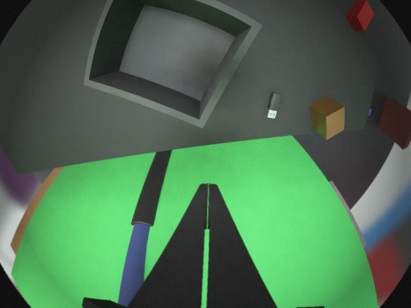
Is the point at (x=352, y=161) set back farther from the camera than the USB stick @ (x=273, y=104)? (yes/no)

Yes

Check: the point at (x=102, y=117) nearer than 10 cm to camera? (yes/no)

No

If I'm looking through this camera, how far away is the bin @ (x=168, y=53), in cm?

13.3 cm

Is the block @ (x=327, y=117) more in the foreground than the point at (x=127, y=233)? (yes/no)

Yes

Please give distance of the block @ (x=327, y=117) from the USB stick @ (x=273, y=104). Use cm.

8.0 cm

